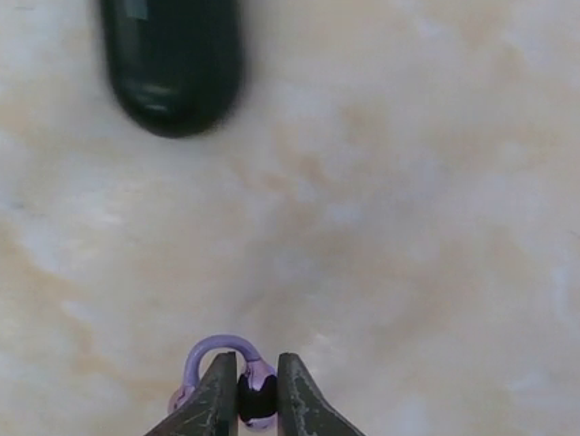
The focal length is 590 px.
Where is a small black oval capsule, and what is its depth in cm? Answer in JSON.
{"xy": [169, 14], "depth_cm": 14.9}
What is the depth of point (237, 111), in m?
0.18
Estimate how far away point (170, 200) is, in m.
0.18
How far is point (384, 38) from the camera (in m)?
0.18
